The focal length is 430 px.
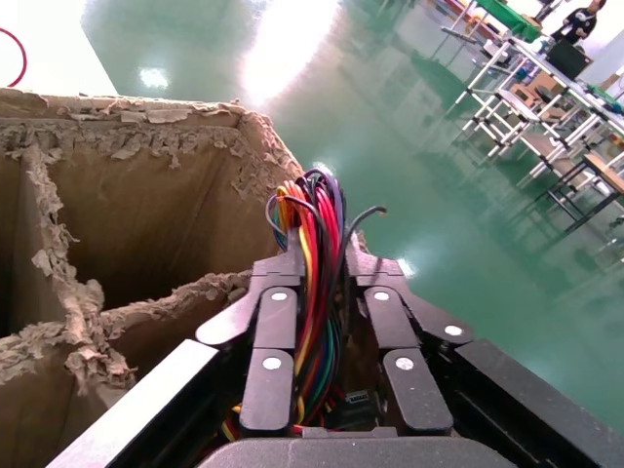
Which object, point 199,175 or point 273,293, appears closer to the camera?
point 273,293

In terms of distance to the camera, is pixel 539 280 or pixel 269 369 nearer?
pixel 269 369

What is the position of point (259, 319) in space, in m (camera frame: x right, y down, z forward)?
(-0.013, 0.021, 0.104)

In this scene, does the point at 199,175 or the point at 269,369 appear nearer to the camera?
the point at 269,369

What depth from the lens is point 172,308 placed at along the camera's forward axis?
0.488ft

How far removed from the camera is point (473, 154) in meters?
3.31

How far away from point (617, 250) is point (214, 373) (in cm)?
423.1

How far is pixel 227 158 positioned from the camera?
212mm

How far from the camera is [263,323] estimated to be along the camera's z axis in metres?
0.10

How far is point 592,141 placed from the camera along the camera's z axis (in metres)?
3.27

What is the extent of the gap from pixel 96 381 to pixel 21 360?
2.2 cm

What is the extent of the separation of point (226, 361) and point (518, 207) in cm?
334.7

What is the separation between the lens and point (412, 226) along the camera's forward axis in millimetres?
2223

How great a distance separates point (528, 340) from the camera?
2.11 m

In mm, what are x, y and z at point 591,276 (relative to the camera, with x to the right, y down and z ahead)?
(1884, 288, 2941)

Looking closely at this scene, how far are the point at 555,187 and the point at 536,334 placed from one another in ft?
5.29

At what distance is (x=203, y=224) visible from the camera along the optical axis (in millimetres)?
229

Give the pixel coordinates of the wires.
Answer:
(314, 218)
